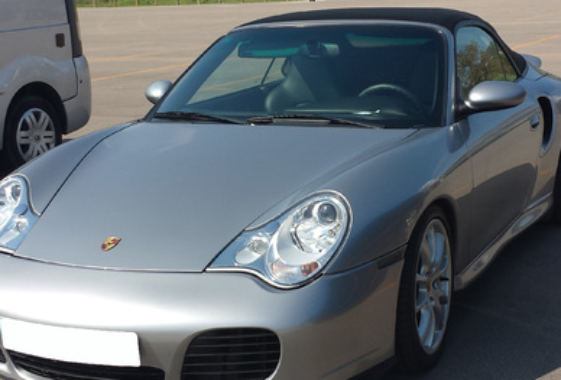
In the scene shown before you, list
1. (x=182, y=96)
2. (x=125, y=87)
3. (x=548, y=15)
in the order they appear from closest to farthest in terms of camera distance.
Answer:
(x=182, y=96) < (x=125, y=87) < (x=548, y=15)

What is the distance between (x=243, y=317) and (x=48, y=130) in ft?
18.1

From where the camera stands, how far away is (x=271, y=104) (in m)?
4.37

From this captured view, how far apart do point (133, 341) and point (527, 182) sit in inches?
105

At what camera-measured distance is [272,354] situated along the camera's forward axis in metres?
3.01

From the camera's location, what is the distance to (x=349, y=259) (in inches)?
123

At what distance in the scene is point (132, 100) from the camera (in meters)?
12.5

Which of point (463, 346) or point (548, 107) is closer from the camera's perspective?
point (463, 346)

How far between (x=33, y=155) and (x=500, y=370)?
5202mm

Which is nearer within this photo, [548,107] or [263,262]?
[263,262]

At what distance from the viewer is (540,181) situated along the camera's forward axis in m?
5.19

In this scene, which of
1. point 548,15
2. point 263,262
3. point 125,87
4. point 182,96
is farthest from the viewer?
point 548,15

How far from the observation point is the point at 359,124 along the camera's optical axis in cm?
406

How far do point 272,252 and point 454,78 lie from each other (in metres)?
1.59

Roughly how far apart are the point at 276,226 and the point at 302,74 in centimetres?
139

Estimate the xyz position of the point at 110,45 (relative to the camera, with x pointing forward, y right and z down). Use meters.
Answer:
(23.16, -4.18, -3.56)

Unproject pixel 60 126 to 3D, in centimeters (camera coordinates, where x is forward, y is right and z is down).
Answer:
(822, -193, -56)

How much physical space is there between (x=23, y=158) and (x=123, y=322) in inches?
202

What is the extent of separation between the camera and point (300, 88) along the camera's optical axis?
4.39 m

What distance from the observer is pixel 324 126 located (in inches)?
161

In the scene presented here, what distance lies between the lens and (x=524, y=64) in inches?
224

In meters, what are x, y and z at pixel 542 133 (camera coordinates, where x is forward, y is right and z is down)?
(5.21, 1.47, -0.32)

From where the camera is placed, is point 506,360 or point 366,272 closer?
point 366,272
